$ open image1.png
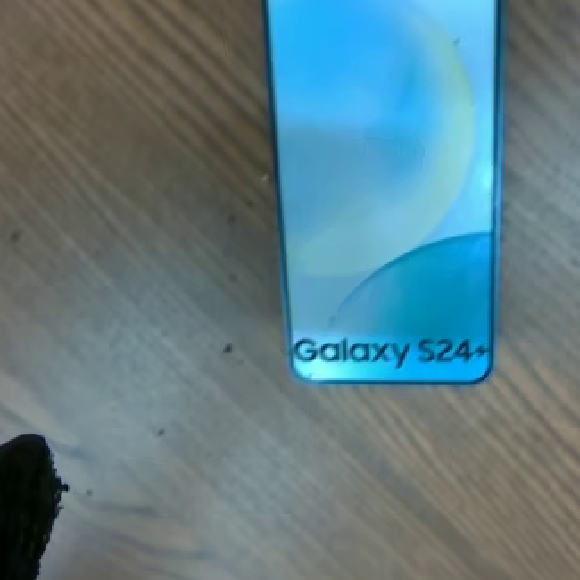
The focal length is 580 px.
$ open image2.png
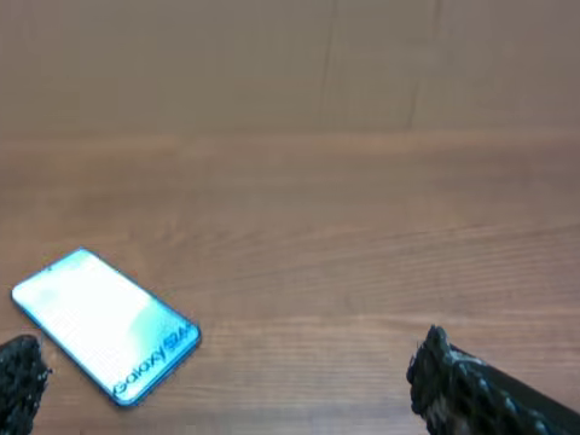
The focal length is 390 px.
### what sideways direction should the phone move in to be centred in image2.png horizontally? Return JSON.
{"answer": "right"}

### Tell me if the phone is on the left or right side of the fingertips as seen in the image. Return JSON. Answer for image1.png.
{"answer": "right"}

